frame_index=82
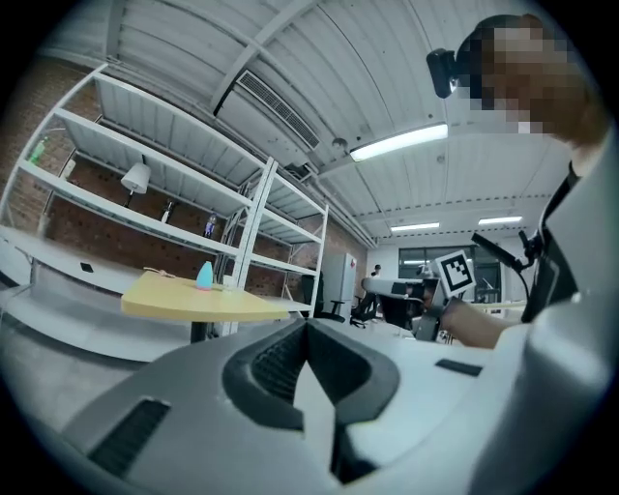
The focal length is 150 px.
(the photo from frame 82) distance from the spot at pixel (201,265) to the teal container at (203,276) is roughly 1.0 meters
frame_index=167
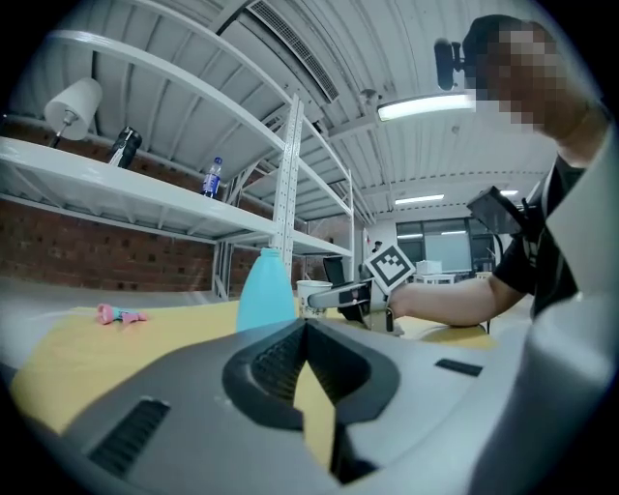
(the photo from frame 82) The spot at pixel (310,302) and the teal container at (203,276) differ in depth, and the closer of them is the teal container at (203,276).
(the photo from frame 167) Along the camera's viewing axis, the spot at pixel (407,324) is 0.3 meters out.
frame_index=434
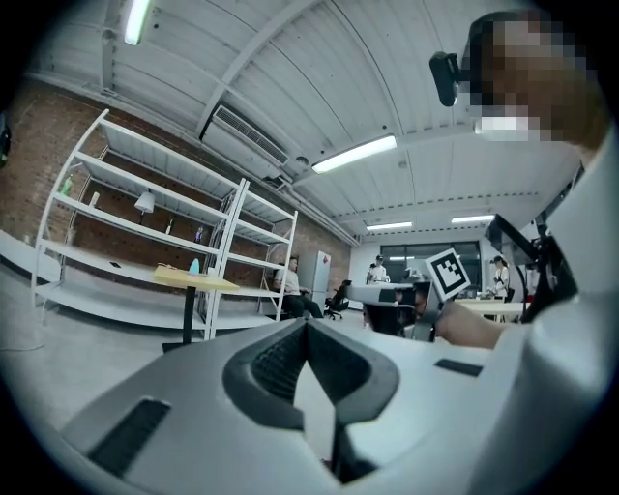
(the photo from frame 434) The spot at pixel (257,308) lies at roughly 2.4 meters from the camera.
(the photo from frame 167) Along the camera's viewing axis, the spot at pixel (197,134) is 0.5 meters out.
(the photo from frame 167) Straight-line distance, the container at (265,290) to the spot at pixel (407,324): 0.3 meters.
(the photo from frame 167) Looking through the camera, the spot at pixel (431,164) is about 2.2 meters away.
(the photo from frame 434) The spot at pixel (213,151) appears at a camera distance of 1.8 meters.
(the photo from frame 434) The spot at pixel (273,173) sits 2.3 meters from the camera.
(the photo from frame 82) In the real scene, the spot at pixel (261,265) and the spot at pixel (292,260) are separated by 0.6 meters, point to point.
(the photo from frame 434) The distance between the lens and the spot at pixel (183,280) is 0.7 meters.
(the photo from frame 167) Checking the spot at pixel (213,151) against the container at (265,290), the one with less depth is the container at (265,290).
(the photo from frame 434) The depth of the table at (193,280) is 0.8 meters.
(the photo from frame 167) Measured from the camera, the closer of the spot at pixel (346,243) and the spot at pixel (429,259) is the spot at pixel (346,243).
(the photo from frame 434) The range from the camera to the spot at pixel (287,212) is 3.2 meters.
